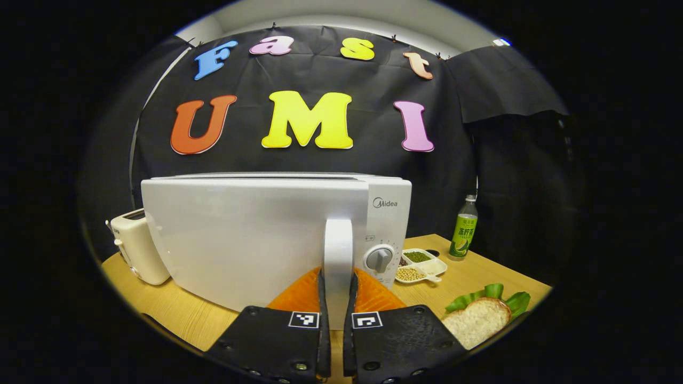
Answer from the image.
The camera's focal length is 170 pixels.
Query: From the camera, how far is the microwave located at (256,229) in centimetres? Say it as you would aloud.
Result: Fourteen centimetres.
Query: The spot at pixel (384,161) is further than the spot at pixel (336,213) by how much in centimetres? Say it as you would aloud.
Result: Forty-seven centimetres.
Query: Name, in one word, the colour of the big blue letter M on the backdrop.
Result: Yellow
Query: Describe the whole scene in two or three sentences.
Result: A gripper with black and orange fingers is at the handle of a white microwave on a wooden table. A cream-coloured appliance stands to the left, while a divided dish of small food pieces, a green-labelled bottle and bread with green leaves are on the right. Colourful letters hang on a black cloth behind the table.
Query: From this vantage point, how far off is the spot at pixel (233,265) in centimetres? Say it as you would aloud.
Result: Fourteen centimetres.
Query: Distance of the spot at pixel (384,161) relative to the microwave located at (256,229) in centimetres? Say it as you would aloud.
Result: Fifty-seven centimetres.
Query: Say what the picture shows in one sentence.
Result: The picture shows a two-fingered gripper at the handle of a white microwave on a wooden table, in front of a black cloth with colourful letters.
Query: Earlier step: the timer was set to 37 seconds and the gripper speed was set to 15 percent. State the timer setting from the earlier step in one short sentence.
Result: The timer was set to 37 seconds.
